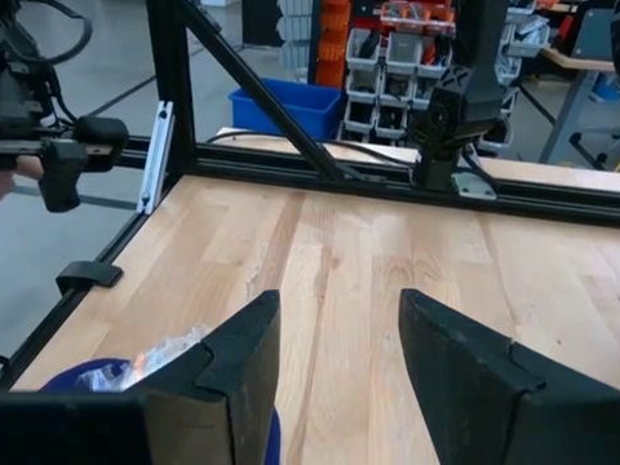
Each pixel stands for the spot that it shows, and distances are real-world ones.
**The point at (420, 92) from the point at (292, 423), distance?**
It comes to 197.5 centimetres.

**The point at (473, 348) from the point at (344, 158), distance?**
It comes to 62.5 centimetres.

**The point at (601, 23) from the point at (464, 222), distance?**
It comes to 175.6 centimetres.

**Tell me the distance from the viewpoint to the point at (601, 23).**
I'd say 173.5 centimetres.

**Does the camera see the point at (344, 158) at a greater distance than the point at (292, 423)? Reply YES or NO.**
YES

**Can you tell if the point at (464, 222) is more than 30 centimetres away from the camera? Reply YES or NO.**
YES

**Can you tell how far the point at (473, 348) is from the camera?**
Close to 7.3 centimetres.

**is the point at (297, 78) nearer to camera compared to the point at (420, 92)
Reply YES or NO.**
NO

